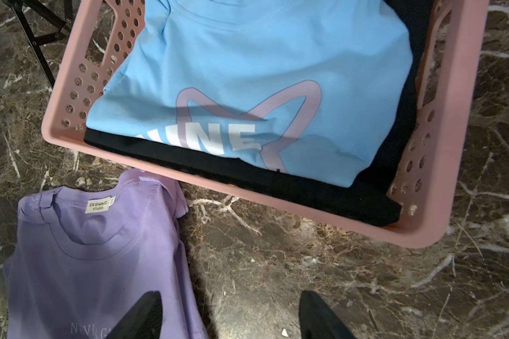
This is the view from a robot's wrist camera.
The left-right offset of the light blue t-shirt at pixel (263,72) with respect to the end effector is 1.3 in right.
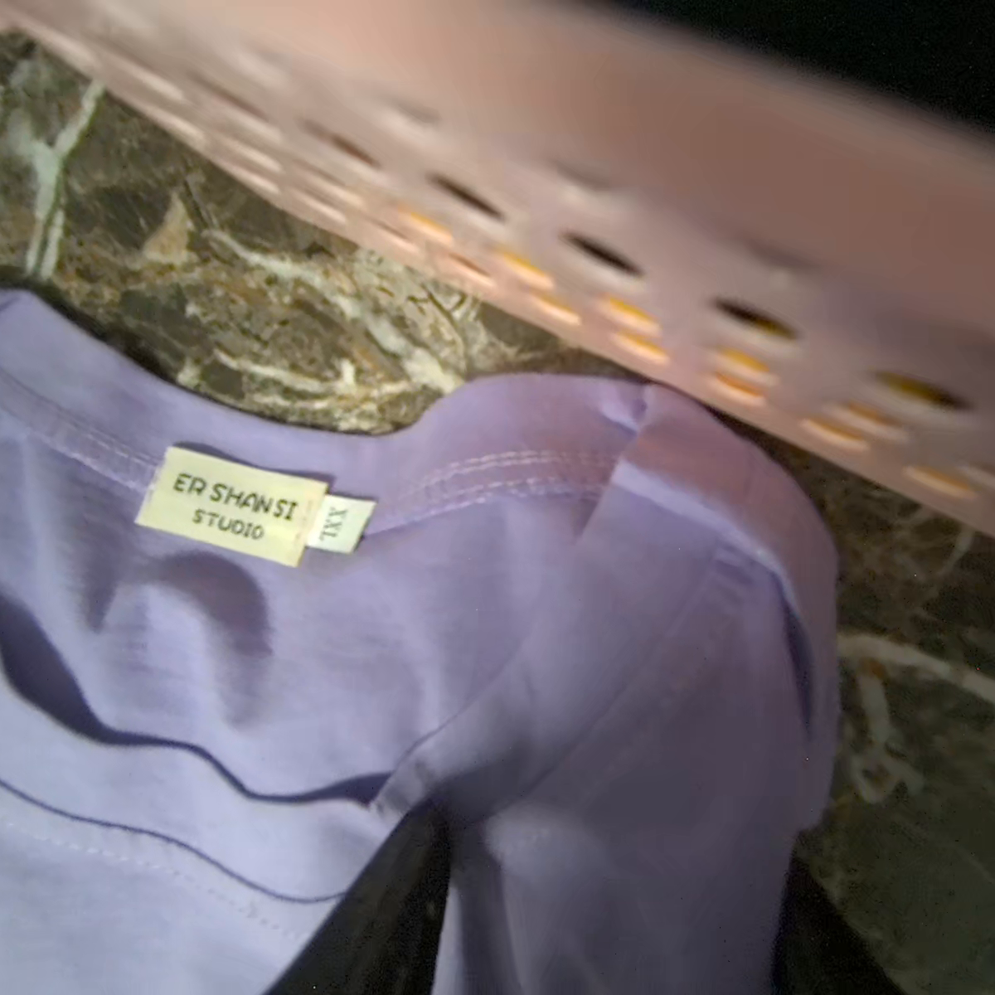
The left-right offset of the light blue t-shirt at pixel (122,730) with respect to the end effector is 3.5 in left.
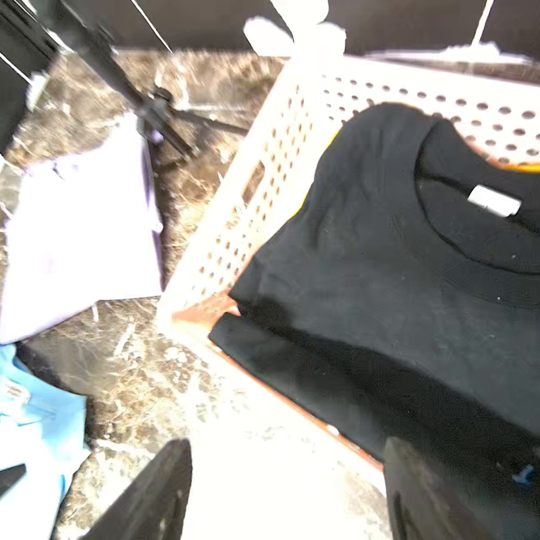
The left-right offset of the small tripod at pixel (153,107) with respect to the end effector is 5.2 in left.
